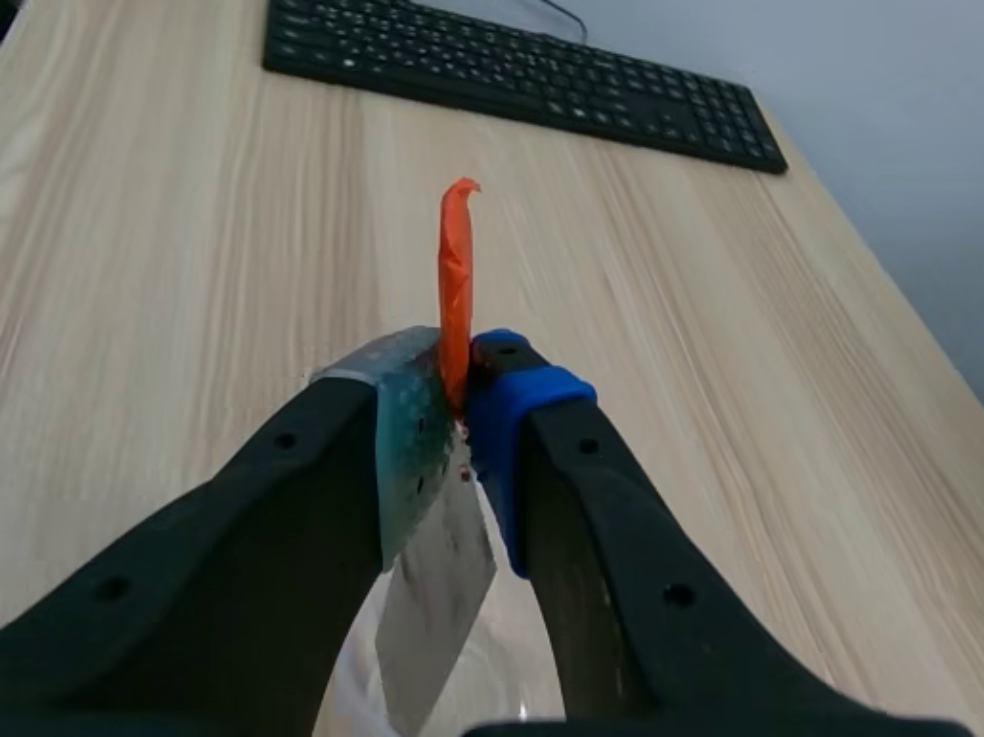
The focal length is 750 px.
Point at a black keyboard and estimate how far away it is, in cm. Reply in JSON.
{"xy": [337, 35], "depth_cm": 51.2}
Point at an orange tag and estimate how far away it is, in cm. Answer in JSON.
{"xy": [452, 347], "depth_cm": 12.0}
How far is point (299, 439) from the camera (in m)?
0.090
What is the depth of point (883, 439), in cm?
43.0
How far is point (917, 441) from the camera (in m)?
0.441
